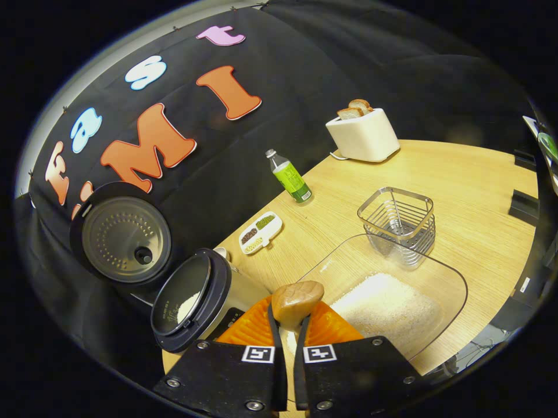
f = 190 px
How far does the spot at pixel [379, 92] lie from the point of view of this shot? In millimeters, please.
That's 619 mm.
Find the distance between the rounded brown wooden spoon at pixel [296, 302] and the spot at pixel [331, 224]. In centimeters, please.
About 37.0 cm apart.
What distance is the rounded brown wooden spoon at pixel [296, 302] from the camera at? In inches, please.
Depth: 3.8 in.
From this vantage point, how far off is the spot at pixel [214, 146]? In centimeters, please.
67.4 cm or so.
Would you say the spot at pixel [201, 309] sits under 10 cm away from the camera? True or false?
False
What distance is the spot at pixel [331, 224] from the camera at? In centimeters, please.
Its depth is about 44.6 cm.
